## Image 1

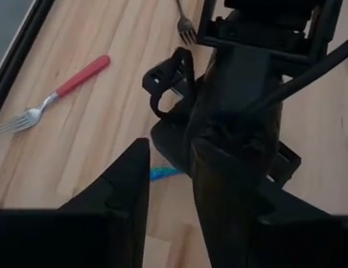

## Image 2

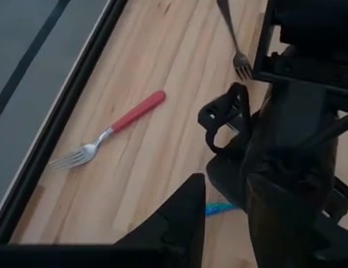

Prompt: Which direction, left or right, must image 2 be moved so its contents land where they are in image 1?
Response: Left

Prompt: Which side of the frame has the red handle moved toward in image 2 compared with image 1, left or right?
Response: Right

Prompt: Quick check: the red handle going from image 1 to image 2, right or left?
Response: Right

